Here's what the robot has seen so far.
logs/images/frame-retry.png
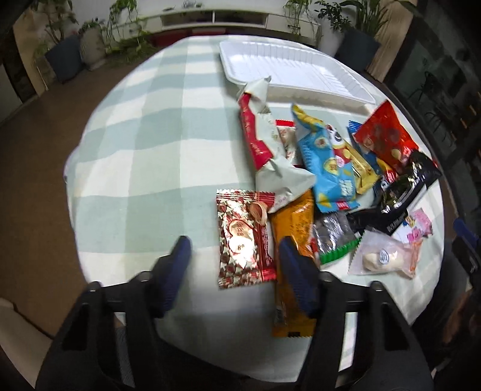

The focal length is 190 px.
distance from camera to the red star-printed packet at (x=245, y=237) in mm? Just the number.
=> 134
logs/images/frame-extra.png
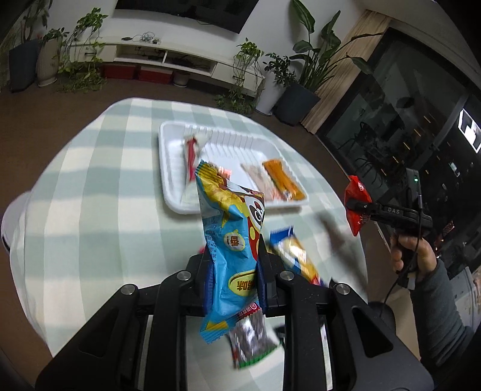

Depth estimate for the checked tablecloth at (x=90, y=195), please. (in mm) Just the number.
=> 195
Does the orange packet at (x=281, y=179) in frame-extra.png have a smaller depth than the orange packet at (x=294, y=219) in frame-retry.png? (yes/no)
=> No
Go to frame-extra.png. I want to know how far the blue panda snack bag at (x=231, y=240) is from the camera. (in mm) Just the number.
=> 94
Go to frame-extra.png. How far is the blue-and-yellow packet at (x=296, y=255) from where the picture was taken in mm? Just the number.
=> 253
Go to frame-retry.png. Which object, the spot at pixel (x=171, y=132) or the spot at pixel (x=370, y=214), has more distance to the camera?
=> spot at pixel (x=171, y=132)
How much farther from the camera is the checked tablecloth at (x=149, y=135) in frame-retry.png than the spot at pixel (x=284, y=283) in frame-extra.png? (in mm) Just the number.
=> 116
